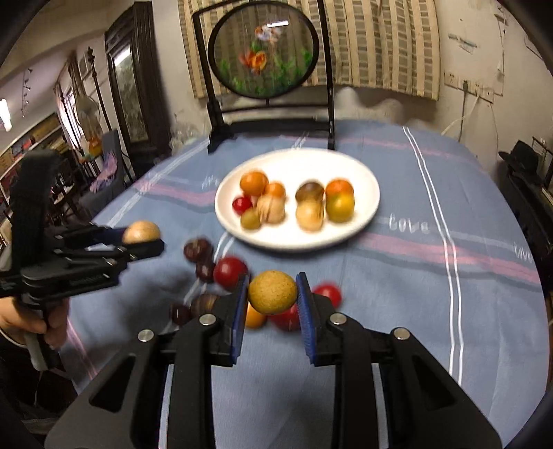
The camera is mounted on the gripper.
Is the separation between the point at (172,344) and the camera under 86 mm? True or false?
true

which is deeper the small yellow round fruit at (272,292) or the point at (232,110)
The point at (232,110) is farther.

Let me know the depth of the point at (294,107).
493 mm.

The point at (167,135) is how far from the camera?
Looks like 1426 mm.

